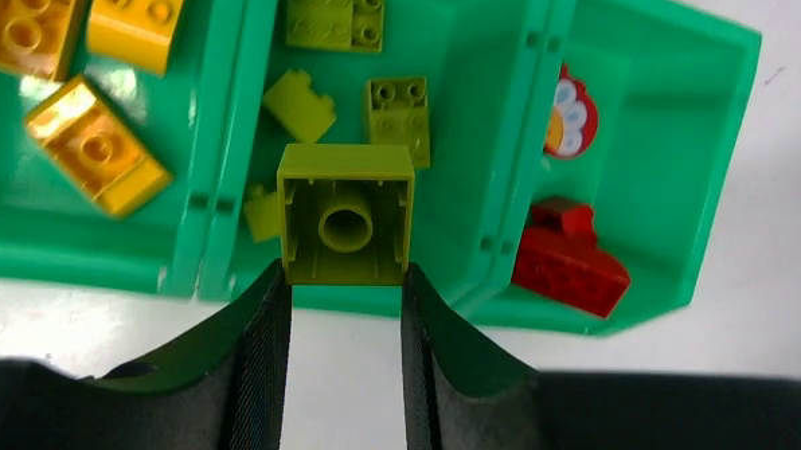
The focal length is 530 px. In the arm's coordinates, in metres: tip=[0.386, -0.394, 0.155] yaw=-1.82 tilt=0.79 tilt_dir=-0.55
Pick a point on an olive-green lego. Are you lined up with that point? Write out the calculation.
Olive-green lego: at (346, 195)
Where the gripper would land, going straight down: (348, 268)
Gap right in the picture ≈ -0.004 m
Gap up in the picture ≈ 0.023 m
Picture right, in the arm's axes = (cos(yaw), sin(yaw)) = (cos(-1.82), sin(-1.82)) = (-0.247, -0.969)
Picture up, in the arm's axes = (-sin(yaw), cos(yaw)) = (0.969, -0.247)
Move = gap right · picture right + gap up · picture up = -0.004 · (-0.247, -0.969) + 0.023 · (0.969, -0.247) = (0.023, -0.002) m
New position = tip + move = (0.386, -0.394) + (0.023, -0.002) = (0.409, -0.396) m
Distance to move = √(0.023² + (-0.002)²) = 0.023 m
Lined up (within 0.02 m)? 0.023 ≥ 0.02, so no
